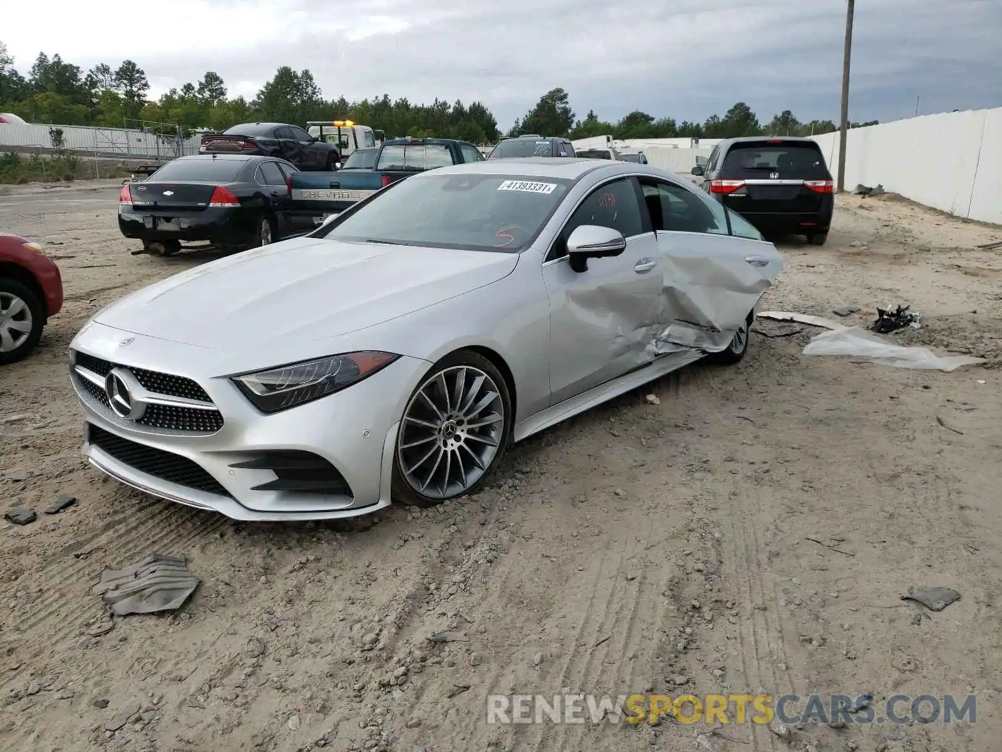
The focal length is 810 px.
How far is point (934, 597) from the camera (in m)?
3.199
